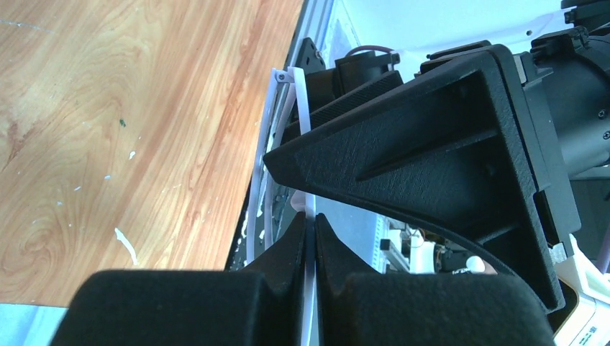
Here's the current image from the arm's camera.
The nearer to the camera, of point (308, 173) and point (372, 59), is point (308, 173).
Comparing point (238, 239) and point (490, 185), the more distant object is point (238, 239).
From the viewpoint of this photo, point (508, 320) is 30 mm away.
In this image, the depth of point (139, 23) is roughly 258 mm.
The distance between the lens and point (62, 156) is 205 mm.
The straight-line distance between point (508, 320) and point (238, 239) is 339 mm.
